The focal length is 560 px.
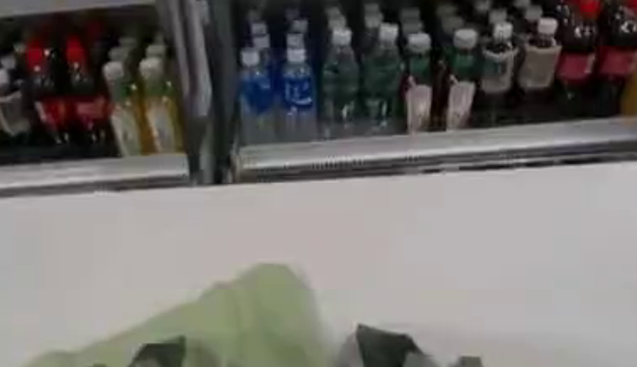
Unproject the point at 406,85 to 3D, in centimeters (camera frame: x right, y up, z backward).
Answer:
(15.8, 17.8, -107.2)

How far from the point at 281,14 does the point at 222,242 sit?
37.17 inches

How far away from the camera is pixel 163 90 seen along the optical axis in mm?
1047

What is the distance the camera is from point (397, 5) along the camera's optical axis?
1.150 m

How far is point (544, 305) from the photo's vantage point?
245 millimetres

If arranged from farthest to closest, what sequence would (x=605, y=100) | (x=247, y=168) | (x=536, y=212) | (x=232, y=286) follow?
(x=605, y=100) → (x=247, y=168) → (x=536, y=212) → (x=232, y=286)

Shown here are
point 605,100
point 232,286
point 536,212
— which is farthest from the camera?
point 605,100

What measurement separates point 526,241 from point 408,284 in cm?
6.6

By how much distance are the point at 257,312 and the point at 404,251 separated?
0.265ft

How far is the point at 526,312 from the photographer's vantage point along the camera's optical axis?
242 millimetres

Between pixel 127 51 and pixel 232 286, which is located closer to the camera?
pixel 232 286

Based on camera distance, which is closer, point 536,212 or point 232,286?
point 232,286

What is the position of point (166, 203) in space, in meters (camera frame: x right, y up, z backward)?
(-0.084, -0.011, -0.303)

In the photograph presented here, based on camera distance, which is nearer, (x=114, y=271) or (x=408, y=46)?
(x=114, y=271)

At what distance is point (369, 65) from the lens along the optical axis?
1032mm

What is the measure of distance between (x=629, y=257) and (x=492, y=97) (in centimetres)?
85.0

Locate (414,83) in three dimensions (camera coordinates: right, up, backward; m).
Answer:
(0.171, 0.178, -1.056)

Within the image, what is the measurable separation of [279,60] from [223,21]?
13.3 centimetres

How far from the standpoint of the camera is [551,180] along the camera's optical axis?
0.319m

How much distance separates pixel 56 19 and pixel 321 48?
521 millimetres

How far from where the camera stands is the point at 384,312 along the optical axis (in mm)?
241

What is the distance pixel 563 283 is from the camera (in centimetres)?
25.6

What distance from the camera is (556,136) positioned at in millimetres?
1058
